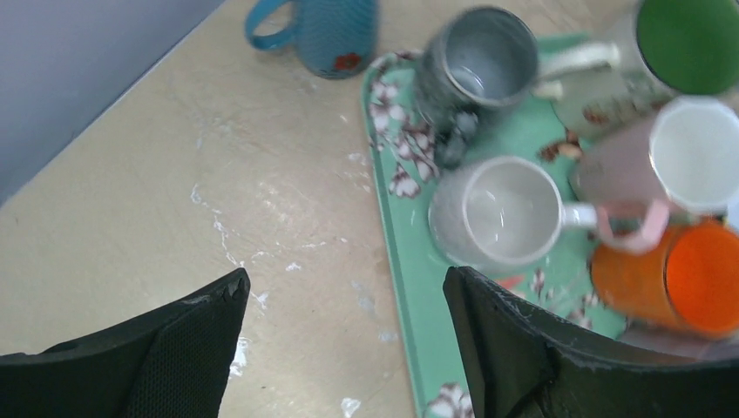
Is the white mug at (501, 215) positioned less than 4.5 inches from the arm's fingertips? No
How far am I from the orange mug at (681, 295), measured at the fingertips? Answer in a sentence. Measured from the fingertips, the orange mug at (681, 295) is 13 inches away.
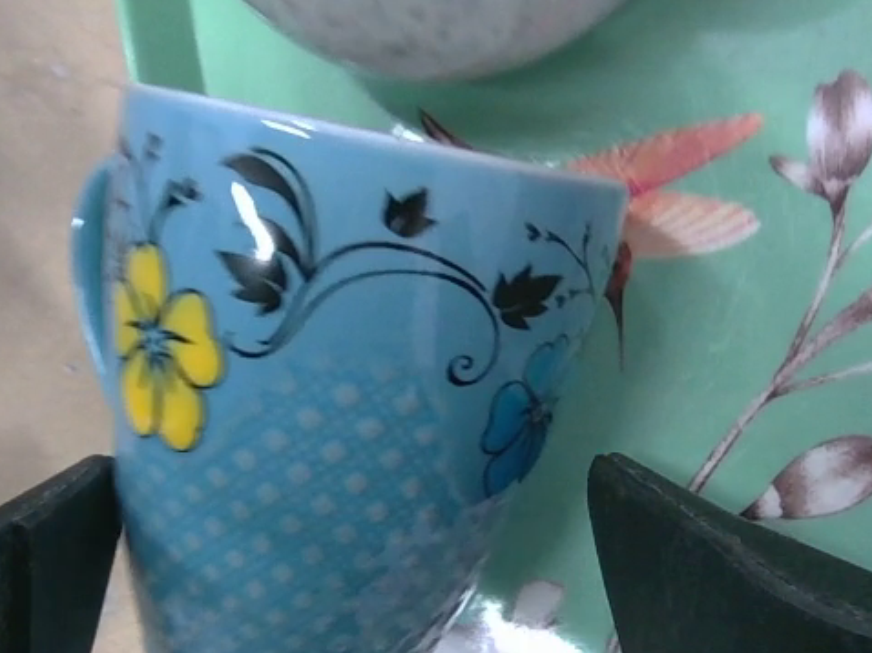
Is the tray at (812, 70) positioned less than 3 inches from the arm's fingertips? No
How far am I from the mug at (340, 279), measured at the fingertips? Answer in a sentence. Measured from the fingertips, the mug at (340, 279) is 2 inches away.
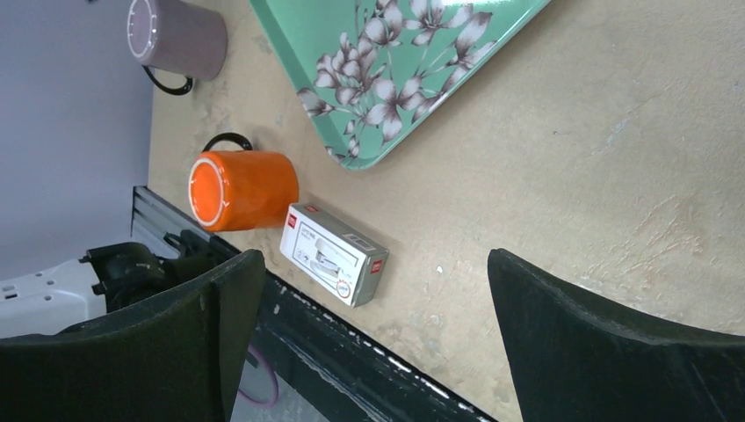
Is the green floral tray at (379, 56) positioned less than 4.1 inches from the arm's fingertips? No
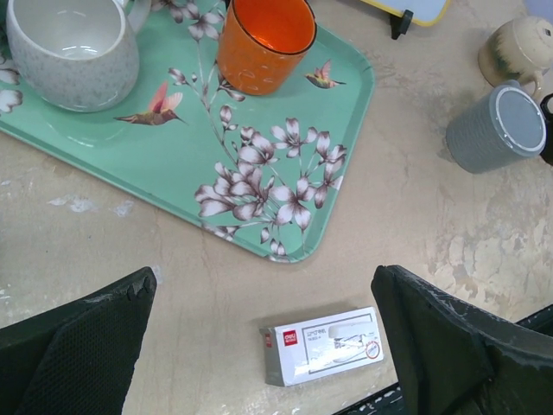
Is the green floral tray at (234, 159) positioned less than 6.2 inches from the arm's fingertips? No
